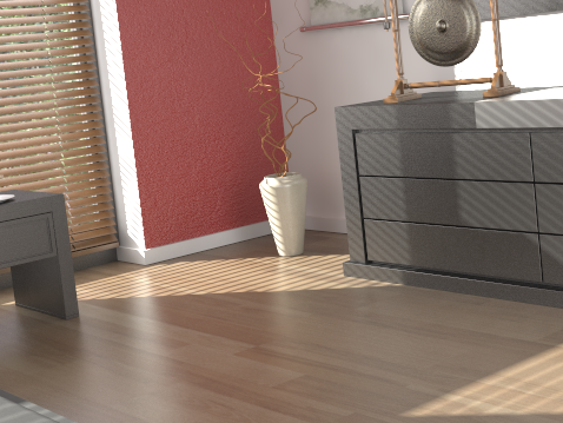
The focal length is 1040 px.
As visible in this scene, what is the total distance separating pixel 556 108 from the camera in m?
2.93

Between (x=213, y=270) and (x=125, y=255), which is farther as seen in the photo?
(x=125, y=255)

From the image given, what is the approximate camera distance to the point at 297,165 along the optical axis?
4788 millimetres

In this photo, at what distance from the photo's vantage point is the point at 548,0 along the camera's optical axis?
3.52 meters

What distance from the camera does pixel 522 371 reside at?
2529 millimetres

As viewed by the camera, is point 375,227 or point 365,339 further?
point 375,227

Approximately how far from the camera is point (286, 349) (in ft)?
9.66

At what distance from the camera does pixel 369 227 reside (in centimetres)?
364

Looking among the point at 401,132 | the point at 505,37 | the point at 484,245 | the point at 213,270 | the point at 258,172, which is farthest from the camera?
the point at 258,172

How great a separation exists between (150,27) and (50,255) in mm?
1239

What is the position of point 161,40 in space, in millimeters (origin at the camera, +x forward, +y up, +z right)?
(4382, 720, -503)

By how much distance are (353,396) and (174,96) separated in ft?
7.35

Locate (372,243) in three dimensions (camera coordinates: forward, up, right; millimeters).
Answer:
(3642, -110, 318)

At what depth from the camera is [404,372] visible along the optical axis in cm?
262

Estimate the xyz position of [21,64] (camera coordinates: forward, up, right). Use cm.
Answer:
(420, 59, -104)

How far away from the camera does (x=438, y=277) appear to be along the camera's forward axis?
11.1 feet

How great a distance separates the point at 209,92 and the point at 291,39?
1.49 feet

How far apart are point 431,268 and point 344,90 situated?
1.24 m

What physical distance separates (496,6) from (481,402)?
151 cm

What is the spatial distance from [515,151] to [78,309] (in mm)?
1567

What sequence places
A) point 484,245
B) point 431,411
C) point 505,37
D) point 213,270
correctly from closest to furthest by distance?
point 431,411 < point 484,245 < point 505,37 < point 213,270

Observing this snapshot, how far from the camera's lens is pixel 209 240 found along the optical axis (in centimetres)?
457

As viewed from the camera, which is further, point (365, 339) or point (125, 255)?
point (125, 255)
